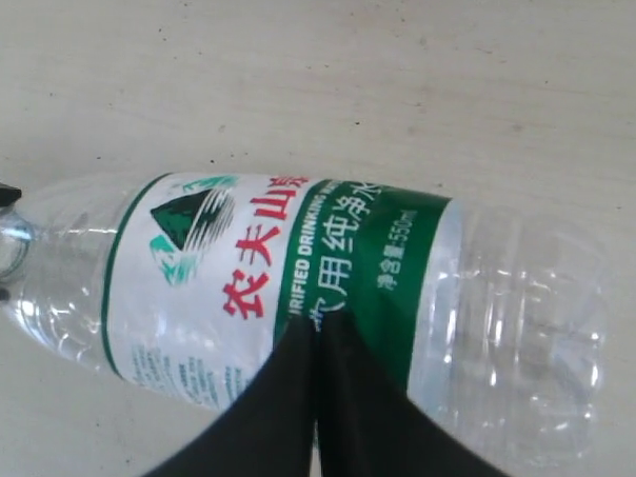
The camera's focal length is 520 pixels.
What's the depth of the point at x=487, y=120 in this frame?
161 millimeters
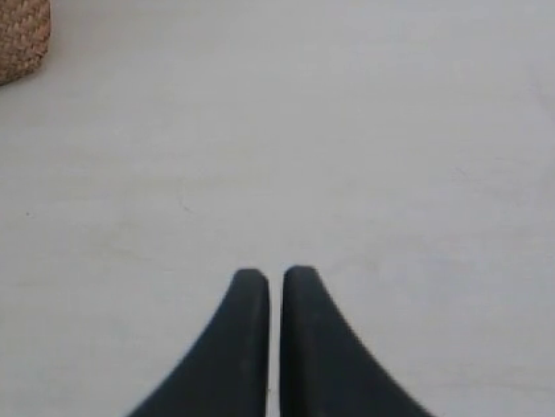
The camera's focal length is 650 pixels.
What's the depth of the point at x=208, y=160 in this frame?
409 millimeters
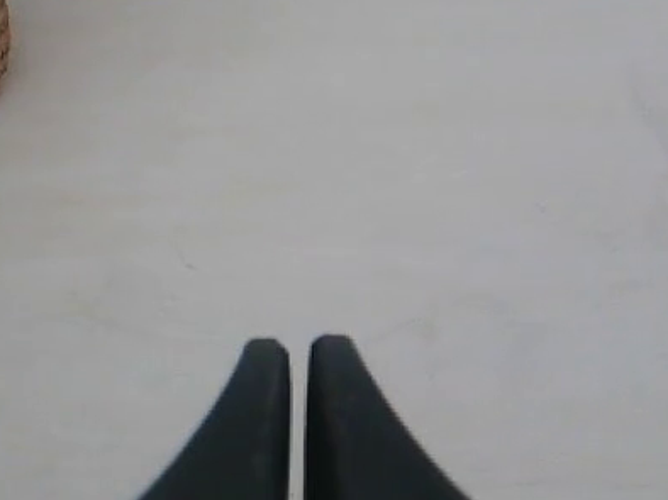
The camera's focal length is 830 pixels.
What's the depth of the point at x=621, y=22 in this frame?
493 millimeters
